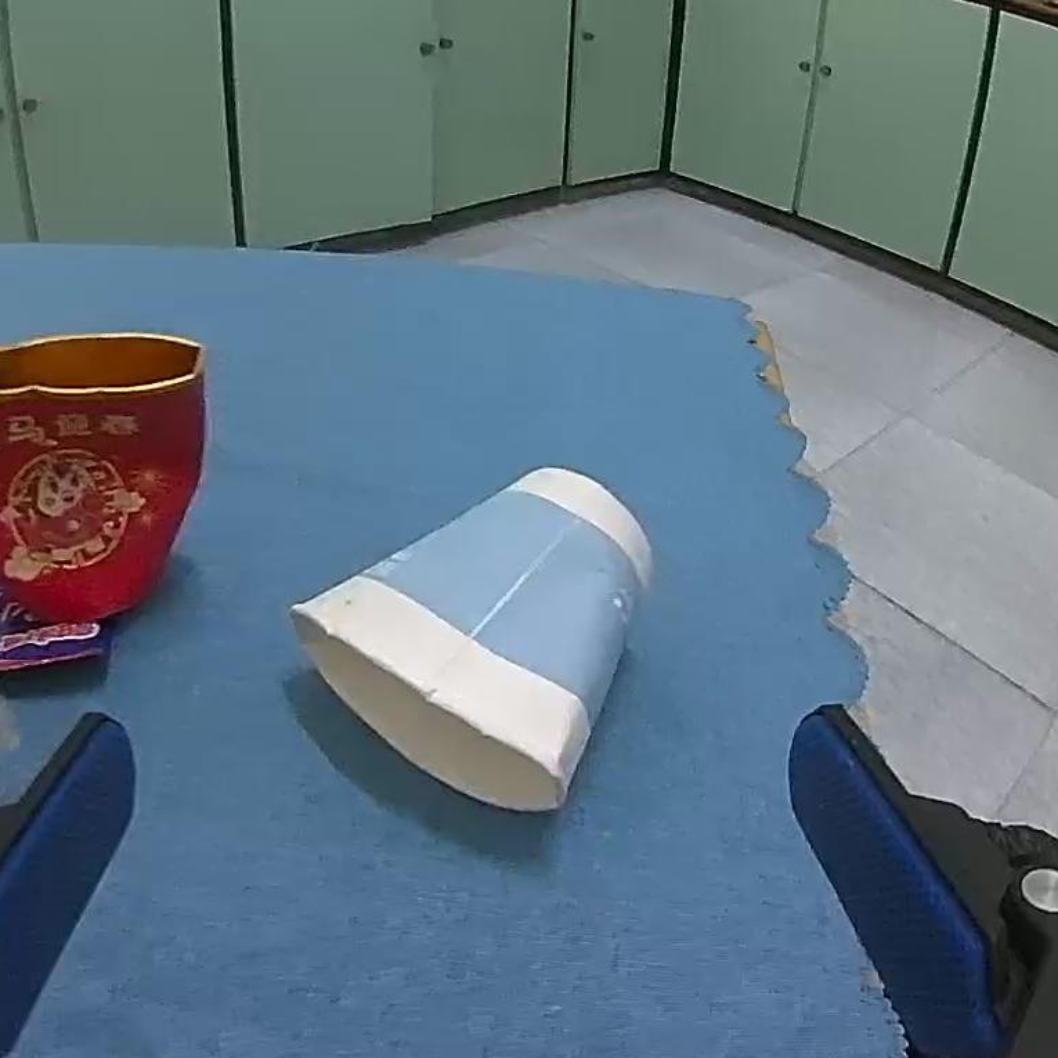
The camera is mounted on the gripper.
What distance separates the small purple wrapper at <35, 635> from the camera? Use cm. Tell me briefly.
From the viewpoint of this photo, the small purple wrapper at <35, 635> is 22.9cm away.
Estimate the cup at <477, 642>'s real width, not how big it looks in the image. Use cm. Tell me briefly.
A grasp on the cup at <477, 642> requires a jaw opening of about 8.0cm.
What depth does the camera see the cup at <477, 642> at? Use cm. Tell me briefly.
The cup at <477, 642> has a depth from the camera of 19.1cm.
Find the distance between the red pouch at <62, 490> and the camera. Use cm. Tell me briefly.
The depth of the red pouch at <62, 490> is 23.2cm.
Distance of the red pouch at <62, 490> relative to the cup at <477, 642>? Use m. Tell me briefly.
The distance separating the cup at <477, 642> and the red pouch at <62, 490> is roughly 0.133m.
